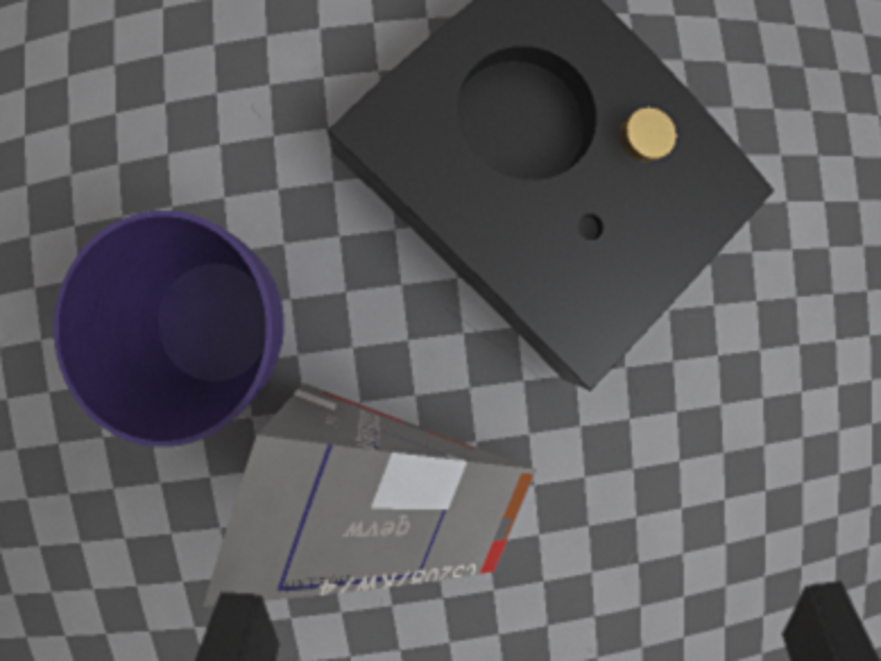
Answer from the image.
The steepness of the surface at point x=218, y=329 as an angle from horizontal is 0 deg.
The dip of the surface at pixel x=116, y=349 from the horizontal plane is 82 deg.
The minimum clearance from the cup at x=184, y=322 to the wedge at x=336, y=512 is 0.8 cm.
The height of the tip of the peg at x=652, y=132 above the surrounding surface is 0.8 cm.
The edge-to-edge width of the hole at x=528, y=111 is 4.5 cm.
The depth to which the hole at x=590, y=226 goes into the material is 0.6 cm.
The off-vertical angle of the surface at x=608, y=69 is 90 deg.
